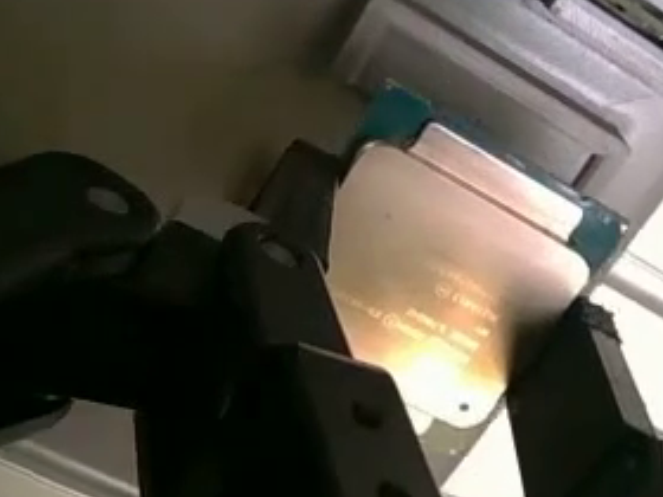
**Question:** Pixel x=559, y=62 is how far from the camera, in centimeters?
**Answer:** 18.3 cm

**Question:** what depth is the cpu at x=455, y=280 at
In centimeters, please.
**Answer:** 14.3 cm

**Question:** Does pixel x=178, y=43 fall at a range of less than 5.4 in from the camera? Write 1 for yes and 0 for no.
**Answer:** 0

